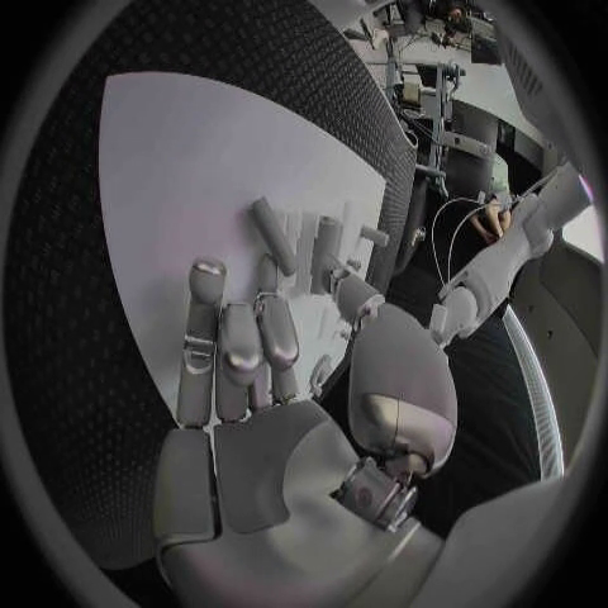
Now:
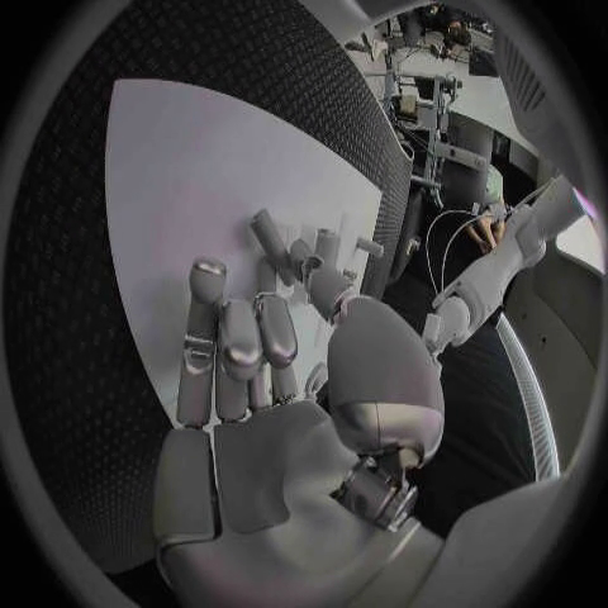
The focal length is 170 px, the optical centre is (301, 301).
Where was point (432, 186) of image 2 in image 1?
[437, 175]
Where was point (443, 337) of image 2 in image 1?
[450, 329]
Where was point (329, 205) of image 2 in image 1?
[332, 194]
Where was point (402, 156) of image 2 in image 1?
[406, 144]
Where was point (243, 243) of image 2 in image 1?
[243, 234]
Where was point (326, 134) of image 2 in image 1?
[326, 120]
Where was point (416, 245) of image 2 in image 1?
[421, 235]
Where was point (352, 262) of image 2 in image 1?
[356, 251]
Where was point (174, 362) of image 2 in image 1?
[174, 361]
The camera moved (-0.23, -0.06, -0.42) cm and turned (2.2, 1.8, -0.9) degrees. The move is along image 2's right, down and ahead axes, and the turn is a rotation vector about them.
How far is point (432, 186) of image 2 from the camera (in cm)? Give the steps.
In image 1: (437, 175)
Lens distortion: too large to triangulate
Depth ≈ 78.9 cm
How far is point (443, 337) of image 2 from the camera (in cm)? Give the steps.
In image 1: (450, 329)
Lens distortion: too large to triangulate
Depth ≈ 28.1 cm
